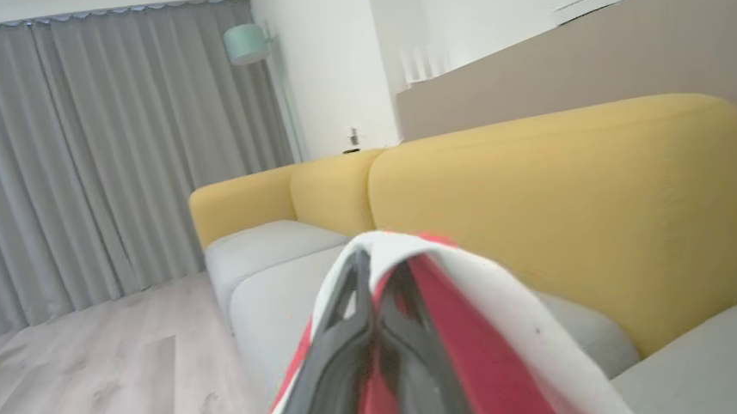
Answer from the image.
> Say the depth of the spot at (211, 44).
The camera is 3.40 m from the spot at (211, 44).
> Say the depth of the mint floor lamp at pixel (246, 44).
The camera is 2.97 m from the mint floor lamp at pixel (246, 44).
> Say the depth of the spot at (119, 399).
The camera is 1.52 m from the spot at (119, 399).
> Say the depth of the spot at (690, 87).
The camera is 0.83 m from the spot at (690, 87).
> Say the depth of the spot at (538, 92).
The camera is 1.18 m from the spot at (538, 92).
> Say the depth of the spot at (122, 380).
The camera is 1.68 m from the spot at (122, 380).
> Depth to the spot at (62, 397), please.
I'd say 1.66 m.
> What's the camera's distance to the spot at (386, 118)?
1.98 m or so.
